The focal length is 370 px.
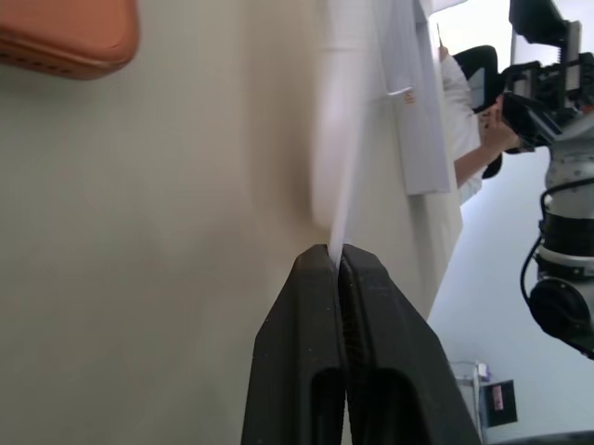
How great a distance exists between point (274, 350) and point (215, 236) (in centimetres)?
5.0

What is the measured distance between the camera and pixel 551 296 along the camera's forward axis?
367 millimetres

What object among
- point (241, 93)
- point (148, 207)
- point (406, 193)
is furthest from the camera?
point (406, 193)

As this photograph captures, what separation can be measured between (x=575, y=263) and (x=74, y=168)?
427 millimetres

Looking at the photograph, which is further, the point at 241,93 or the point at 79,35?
the point at 241,93

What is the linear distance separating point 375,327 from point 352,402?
14 mm

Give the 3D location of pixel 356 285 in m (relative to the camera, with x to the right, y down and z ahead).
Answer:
(0.012, 0.012, 0.073)

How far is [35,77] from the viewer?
7.0cm

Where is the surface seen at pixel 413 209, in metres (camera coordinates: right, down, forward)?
(0.107, -0.014, 0.339)

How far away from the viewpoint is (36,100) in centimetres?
7.0

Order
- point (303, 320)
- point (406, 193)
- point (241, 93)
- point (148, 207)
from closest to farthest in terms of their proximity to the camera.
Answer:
point (303, 320), point (148, 207), point (241, 93), point (406, 193)

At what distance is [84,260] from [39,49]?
0.040m

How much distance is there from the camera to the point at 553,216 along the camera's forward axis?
357 millimetres

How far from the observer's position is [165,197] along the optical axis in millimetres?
93

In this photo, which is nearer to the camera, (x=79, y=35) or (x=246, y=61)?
(x=79, y=35)

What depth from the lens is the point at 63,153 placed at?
0.072 m

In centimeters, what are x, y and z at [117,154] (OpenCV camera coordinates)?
(-4.1, -1.6, 8.3)

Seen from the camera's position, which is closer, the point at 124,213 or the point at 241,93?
the point at 124,213

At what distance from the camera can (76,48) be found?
0.067 metres

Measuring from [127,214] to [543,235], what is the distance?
415mm

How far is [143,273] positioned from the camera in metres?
0.085

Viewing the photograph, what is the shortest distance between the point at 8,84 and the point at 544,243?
0.439 m

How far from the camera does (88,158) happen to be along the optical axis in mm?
77
